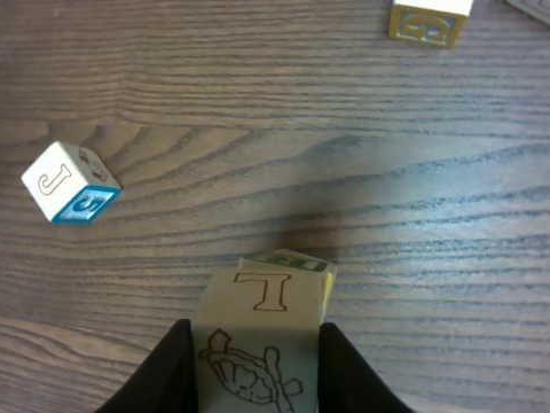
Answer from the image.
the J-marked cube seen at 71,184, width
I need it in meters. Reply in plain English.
Width-wise, the J-marked cube seen at 71,184 comes in at 0.042 m.
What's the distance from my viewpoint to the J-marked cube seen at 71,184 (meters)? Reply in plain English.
The J-marked cube seen at 71,184 sits 0.184 m from the camera.
